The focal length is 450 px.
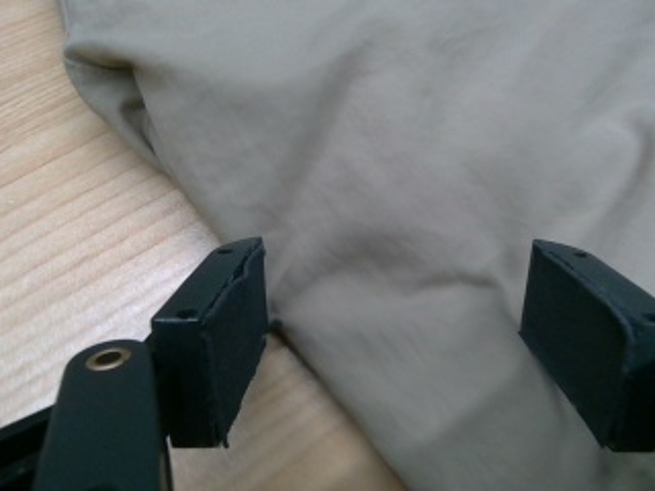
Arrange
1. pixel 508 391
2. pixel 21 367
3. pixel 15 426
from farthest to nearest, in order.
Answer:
pixel 21 367 > pixel 508 391 > pixel 15 426

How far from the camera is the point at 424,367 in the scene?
0.09 meters

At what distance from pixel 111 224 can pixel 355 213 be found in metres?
0.07

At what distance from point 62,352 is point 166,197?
46 millimetres

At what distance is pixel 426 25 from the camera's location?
144 millimetres

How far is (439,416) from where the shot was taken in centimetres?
8.5

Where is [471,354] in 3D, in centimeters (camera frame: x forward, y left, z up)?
(9.0, -3.0, -2.3)

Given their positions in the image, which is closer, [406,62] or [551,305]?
[551,305]

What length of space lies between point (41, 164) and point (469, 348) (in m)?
0.13

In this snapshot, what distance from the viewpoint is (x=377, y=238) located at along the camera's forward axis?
0.10 meters

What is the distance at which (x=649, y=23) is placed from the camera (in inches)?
6.23

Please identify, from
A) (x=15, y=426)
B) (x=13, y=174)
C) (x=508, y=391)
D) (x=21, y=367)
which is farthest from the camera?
(x=13, y=174)

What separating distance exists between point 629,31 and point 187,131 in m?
0.16

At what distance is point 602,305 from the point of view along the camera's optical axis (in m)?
0.07

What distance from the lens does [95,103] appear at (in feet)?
0.42

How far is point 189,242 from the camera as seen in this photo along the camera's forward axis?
0.12 meters

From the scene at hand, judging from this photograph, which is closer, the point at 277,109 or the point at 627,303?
the point at 627,303

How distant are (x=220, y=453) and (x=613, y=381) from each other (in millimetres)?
78

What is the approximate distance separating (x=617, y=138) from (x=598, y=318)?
0.08m

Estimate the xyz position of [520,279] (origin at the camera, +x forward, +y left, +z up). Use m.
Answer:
(0.098, -0.044, -0.008)

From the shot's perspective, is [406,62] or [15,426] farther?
[406,62]

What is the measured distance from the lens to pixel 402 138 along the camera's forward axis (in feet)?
0.39

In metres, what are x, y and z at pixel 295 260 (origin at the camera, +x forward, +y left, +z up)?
(0.100, 0.007, -0.003)
